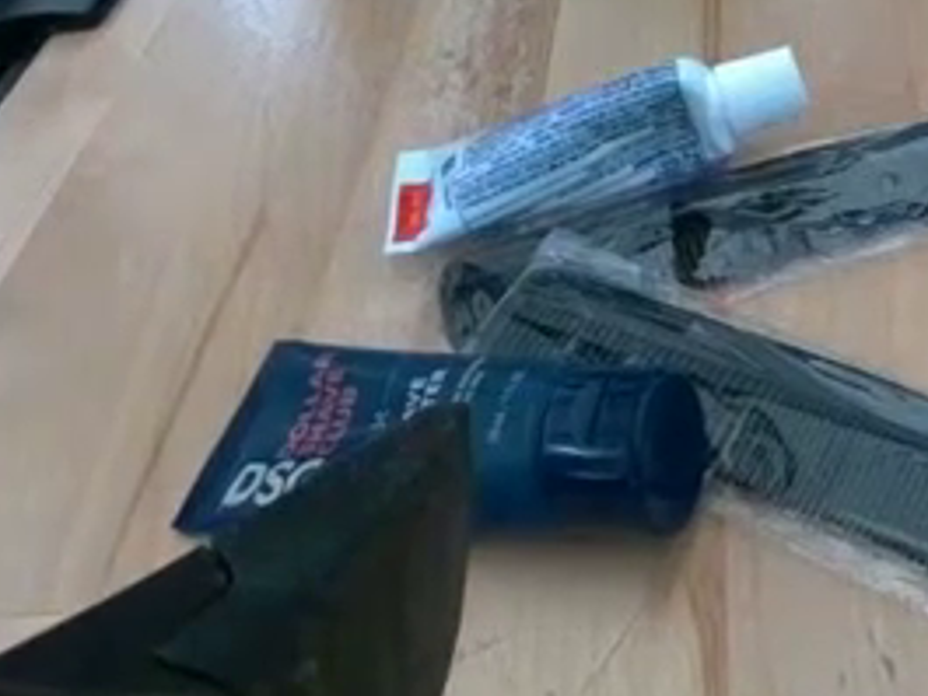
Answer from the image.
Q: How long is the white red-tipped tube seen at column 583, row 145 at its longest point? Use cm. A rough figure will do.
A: close to 10 cm
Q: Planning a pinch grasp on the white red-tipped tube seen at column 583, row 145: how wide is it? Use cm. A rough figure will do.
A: Something like 3 cm.
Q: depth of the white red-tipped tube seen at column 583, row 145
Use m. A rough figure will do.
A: Close to 0.25 m.
